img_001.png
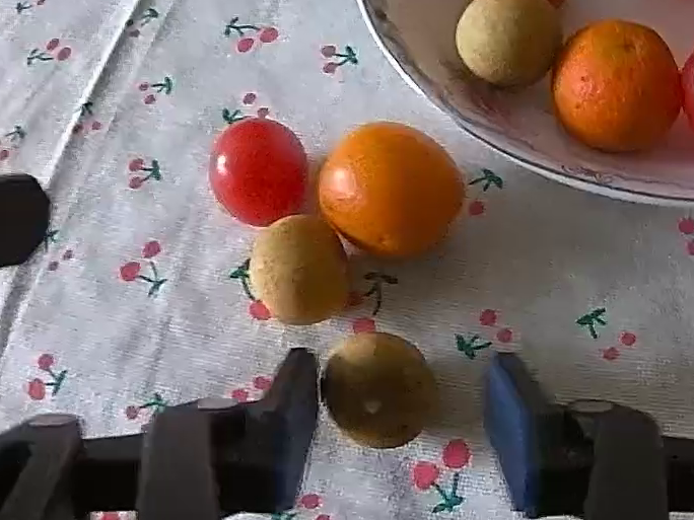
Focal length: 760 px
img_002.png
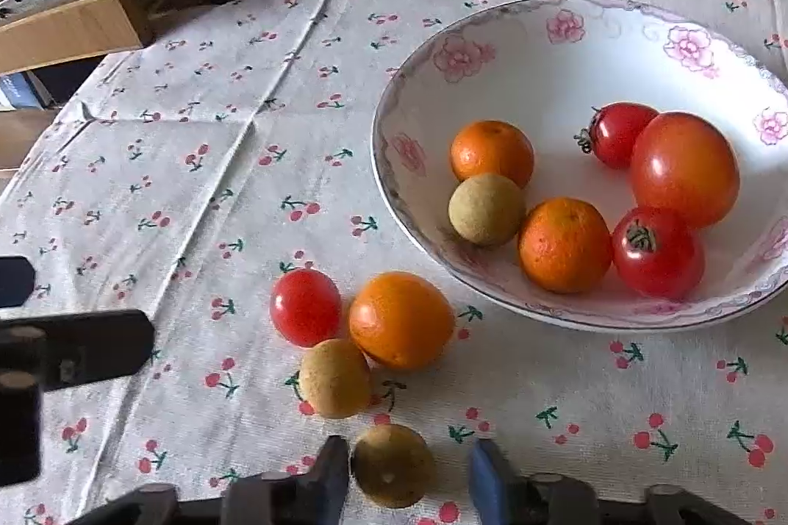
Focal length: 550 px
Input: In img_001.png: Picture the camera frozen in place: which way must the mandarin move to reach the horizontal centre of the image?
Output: Left
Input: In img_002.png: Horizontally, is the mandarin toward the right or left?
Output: Right
